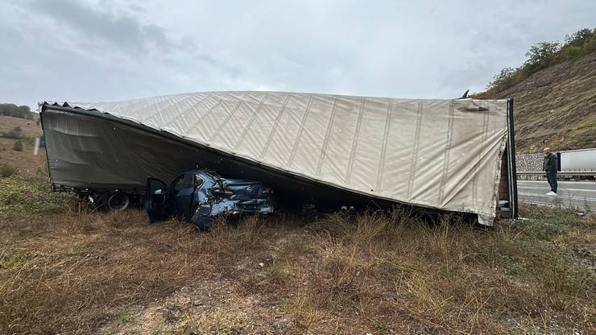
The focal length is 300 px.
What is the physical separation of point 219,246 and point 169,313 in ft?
6.34

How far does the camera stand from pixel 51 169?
8.96m

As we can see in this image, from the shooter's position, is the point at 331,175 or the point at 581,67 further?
the point at 581,67

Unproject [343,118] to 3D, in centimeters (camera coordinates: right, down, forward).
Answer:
(106, -113, 691)

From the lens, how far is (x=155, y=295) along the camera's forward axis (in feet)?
10.9

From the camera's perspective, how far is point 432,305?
289 centimetres

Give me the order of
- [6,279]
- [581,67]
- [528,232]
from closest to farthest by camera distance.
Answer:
[6,279], [528,232], [581,67]

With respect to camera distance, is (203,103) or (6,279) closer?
(6,279)

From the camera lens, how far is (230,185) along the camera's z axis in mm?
5992

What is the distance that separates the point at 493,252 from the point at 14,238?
317 inches

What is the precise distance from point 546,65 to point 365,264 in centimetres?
6315

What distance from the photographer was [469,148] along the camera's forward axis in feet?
19.5

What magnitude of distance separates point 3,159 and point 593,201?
1426 inches

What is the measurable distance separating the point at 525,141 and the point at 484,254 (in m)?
30.7

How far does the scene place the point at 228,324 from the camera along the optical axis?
8.93 feet

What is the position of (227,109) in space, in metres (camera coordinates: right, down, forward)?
(-1.84, -1.50, 7.77)

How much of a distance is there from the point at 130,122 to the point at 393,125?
19.8 feet

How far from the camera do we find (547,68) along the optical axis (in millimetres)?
48344

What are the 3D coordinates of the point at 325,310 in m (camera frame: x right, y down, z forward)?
(0.27, 1.41, 2.94)

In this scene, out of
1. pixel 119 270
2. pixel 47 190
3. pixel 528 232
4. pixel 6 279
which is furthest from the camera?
pixel 47 190

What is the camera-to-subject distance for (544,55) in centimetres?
4984

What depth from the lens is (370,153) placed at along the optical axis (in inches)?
249

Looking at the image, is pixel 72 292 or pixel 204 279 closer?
pixel 72 292
